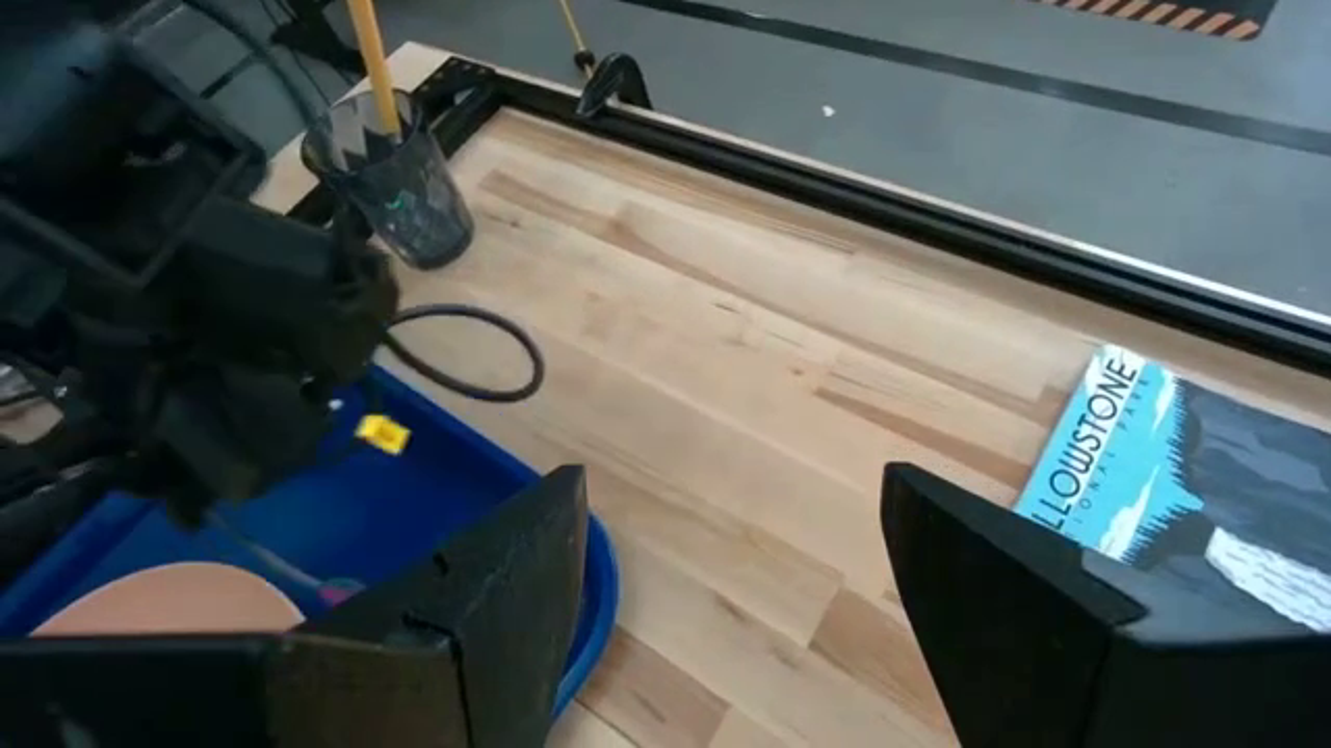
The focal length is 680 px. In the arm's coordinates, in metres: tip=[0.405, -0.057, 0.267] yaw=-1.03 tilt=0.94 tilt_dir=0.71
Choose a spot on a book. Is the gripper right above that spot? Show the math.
Book: pixel (1180, 478)
Where the gripper would land: (826, 699)
Error right in the image ≈ 0.197 m
Error up in the image ≈ 0.102 m
Image right, in the arm's axes = (cos(yaw), sin(yaw)) = (cos(-1.03), sin(-1.03)) = (0.515, -0.857)
Image up, in the arm's axes = (-sin(yaw), cos(yaw)) = (0.857, 0.515)
Move = error right * image right + error up * image up = 0.197 * (0.515, -0.857) + 0.102 * (0.857, 0.515) = (0.189, -0.116) m
Target = tip + move = (0.405, -0.057) + (0.189, -0.116) = (0.594, -0.173) m
Distance to move = sqrt(0.189^2 + (-0.116)^2) = 0.222 m
Lined up (within 0.02 m)? 0.222 >= 0.02, so no
